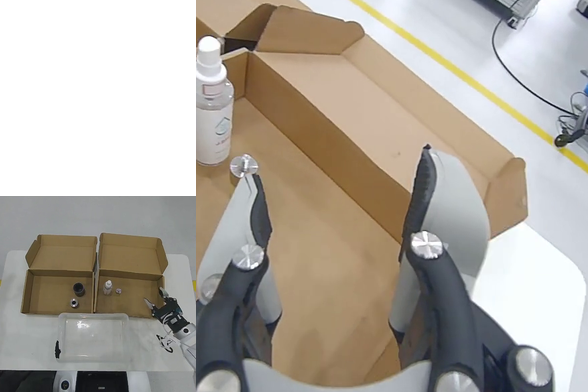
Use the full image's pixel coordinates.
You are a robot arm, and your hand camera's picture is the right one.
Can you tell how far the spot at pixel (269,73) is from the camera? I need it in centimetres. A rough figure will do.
About 34 cm.

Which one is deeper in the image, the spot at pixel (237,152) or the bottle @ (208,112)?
The spot at pixel (237,152).

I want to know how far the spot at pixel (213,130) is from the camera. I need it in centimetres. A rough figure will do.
About 28 cm.

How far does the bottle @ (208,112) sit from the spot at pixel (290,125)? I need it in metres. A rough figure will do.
About 0.12 m.

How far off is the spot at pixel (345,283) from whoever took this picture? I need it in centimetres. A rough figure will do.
About 33 cm.

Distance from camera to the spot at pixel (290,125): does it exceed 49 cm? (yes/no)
No.

